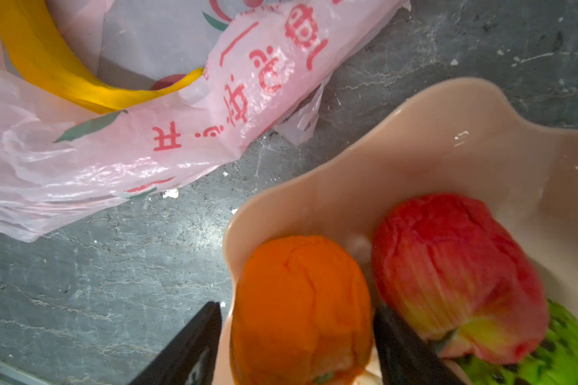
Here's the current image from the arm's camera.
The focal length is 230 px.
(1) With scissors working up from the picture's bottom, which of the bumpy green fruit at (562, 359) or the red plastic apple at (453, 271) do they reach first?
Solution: the bumpy green fruit
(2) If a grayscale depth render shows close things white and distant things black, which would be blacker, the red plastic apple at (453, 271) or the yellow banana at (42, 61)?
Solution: the yellow banana
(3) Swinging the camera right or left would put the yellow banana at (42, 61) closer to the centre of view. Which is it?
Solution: left
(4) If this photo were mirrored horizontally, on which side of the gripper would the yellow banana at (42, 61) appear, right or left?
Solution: right
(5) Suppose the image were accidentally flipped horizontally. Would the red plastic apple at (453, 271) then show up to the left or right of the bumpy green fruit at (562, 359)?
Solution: right
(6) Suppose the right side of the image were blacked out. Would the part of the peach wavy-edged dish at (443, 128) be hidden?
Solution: yes
